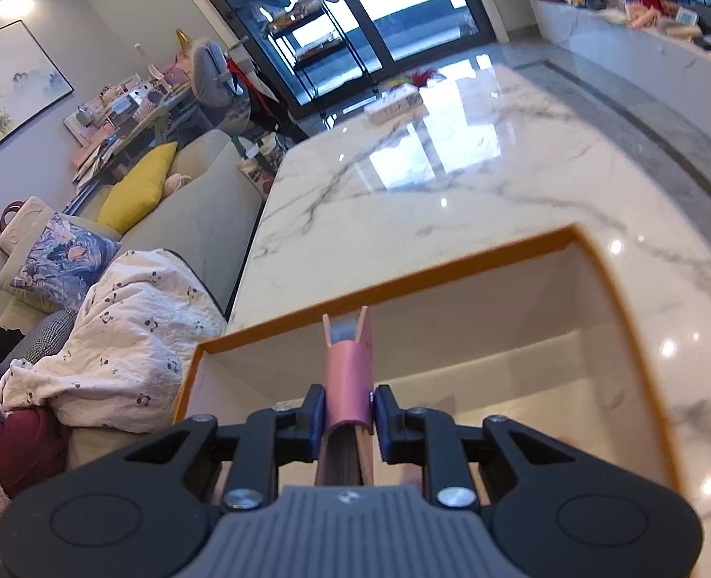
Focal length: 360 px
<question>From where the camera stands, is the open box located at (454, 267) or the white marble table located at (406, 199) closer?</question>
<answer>open box</answer>
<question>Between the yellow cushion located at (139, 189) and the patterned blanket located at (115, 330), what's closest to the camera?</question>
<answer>patterned blanket</answer>
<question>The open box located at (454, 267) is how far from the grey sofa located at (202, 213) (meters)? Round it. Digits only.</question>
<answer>1.08</answer>
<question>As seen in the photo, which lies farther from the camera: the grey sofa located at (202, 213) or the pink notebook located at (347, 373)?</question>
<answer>grey sofa</answer>
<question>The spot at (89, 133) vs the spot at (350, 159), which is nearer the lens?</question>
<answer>spot at (350, 159)</answer>
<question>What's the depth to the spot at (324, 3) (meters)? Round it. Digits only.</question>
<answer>1.89</answer>
